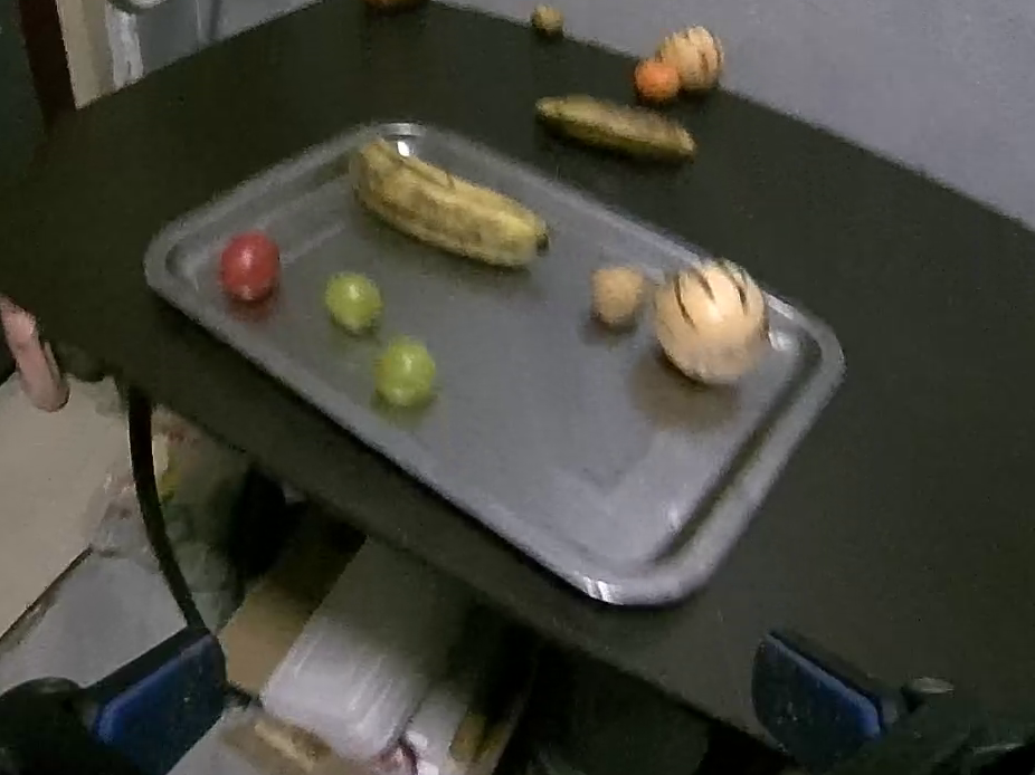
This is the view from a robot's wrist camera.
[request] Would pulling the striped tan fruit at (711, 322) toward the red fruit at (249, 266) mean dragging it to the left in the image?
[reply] yes
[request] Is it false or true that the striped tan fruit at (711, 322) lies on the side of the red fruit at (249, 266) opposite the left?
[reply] true
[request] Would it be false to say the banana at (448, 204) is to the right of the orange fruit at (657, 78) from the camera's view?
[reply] yes
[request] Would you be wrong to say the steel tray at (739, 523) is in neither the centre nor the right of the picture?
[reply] yes
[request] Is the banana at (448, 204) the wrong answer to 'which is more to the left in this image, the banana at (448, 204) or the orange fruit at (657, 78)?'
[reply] no
